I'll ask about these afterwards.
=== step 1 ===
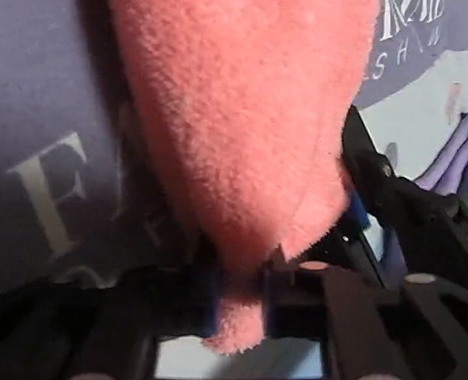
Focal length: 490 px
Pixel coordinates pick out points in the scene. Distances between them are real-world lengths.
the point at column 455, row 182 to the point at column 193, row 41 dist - 412 mm
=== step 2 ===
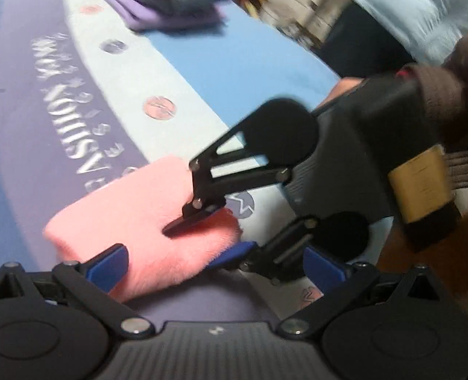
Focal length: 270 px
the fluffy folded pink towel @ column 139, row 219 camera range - 225 mm
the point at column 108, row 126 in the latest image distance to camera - 294 mm
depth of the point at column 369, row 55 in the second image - 485 mm
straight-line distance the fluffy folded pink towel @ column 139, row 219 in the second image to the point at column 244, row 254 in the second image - 94 mm
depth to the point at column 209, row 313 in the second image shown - 251 mm
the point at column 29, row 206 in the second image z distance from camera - 225 mm
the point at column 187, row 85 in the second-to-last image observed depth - 117 mm
